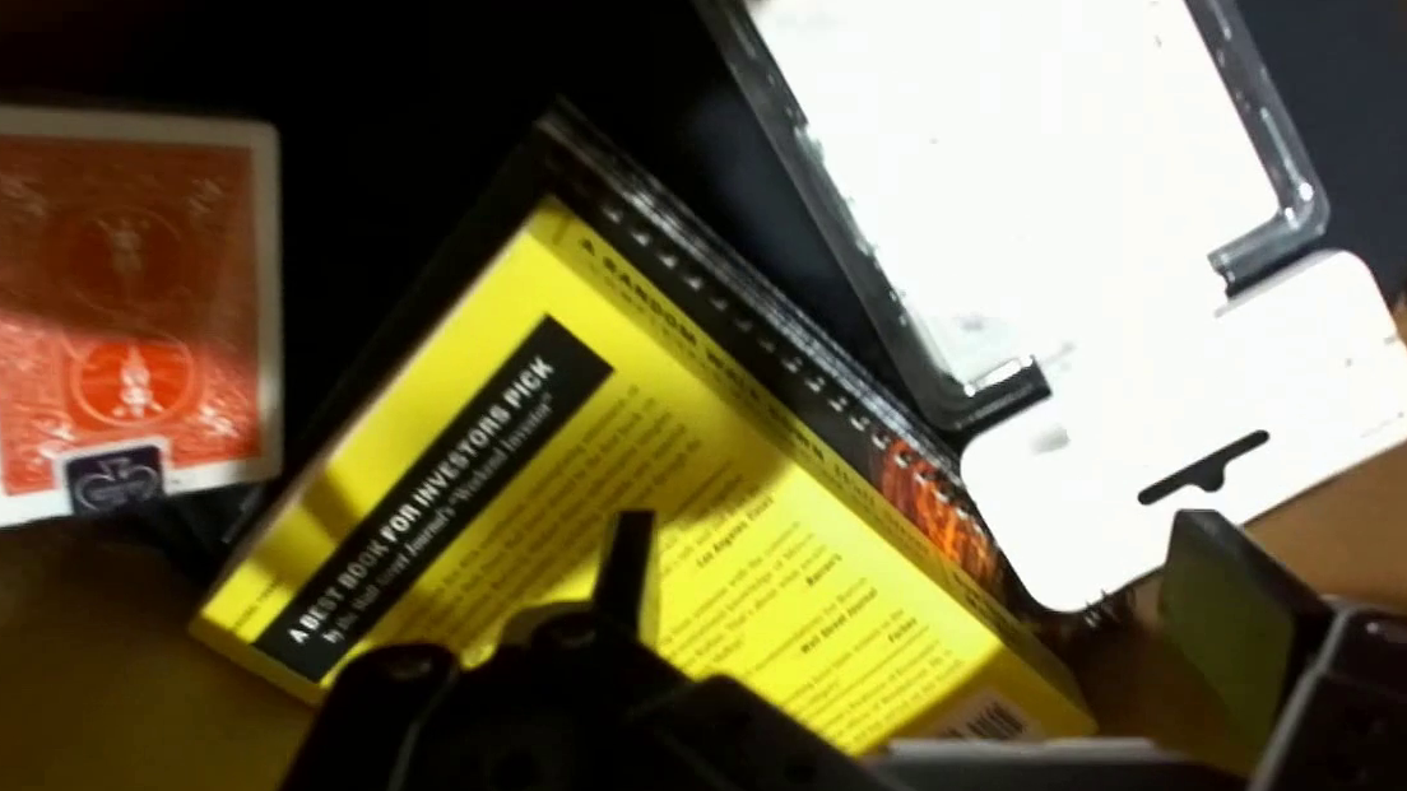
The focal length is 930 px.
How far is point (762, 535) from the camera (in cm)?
23.3
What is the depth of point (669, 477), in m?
0.220
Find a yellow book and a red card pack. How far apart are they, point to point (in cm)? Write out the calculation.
Yellow book: at (683, 502), depth: about 22.4 cm
Red card pack: at (124, 297), depth: about 20.8 cm
Gap in the image plane: about 13.2 cm
Depth gap = 22.4 - 20.8 = 1.6 cm
Distance = sqrt(gap in the image plane^2 + depth gap^2) = sqrt(13.2^2 + 1.6^2) = 13.3 cm
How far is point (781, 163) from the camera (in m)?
0.237
